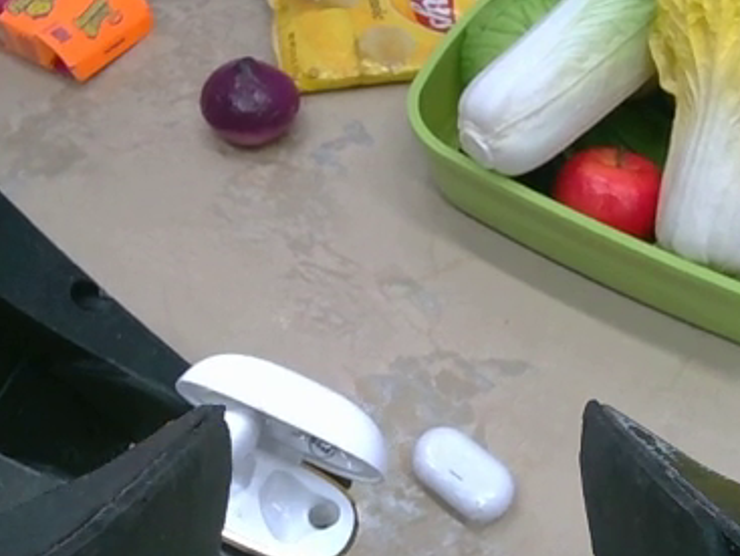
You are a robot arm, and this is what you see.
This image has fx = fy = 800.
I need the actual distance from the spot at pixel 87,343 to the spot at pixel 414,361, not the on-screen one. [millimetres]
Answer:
355 millimeters.
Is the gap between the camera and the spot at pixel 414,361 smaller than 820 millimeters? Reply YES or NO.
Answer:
YES.
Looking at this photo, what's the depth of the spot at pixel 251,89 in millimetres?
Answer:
620 millimeters.
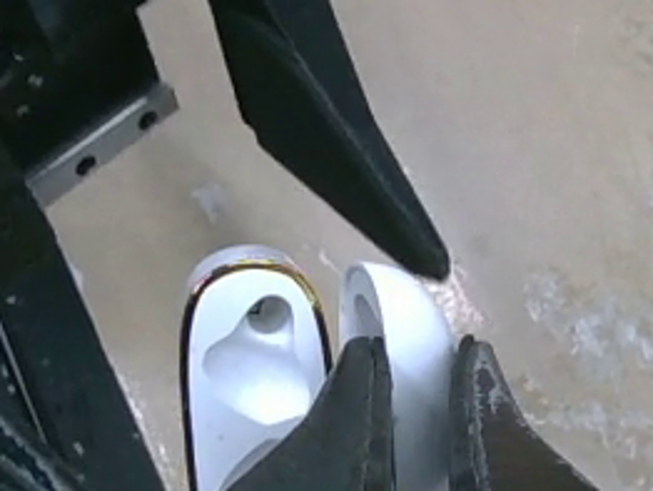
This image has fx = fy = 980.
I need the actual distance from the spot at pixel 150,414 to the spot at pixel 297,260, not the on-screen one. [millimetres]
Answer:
92 millimeters.
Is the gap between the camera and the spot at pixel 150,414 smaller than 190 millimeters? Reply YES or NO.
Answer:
NO.
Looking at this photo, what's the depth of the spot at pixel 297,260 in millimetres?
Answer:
448 millimeters.
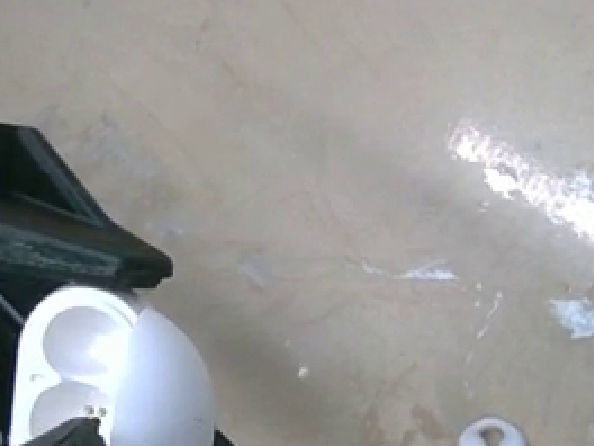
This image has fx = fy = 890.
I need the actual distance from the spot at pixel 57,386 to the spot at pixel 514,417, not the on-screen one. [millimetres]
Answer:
238 millimeters.
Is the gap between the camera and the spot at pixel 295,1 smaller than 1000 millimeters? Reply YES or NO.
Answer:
YES.
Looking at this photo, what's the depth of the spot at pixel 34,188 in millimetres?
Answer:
209 millimeters.
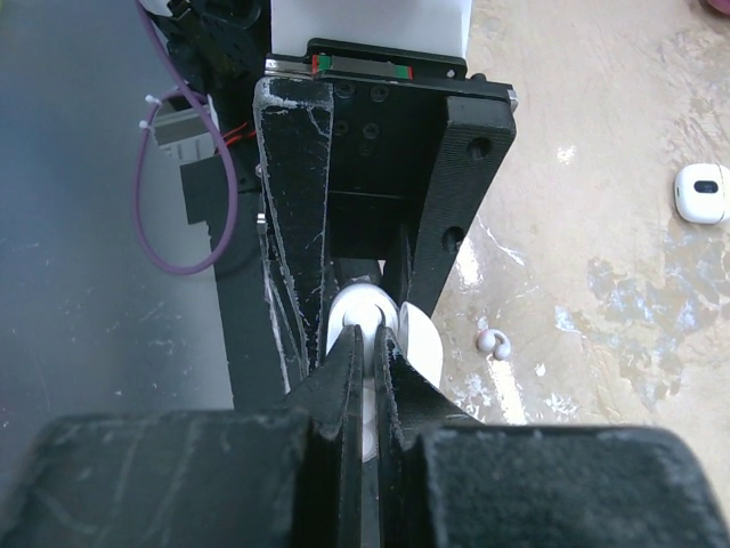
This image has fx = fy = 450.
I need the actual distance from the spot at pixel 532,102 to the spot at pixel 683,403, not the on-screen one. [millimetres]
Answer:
301 millimeters.
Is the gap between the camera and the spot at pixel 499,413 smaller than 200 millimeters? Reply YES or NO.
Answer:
NO.
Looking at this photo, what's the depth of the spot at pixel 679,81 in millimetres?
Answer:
431 millimeters.
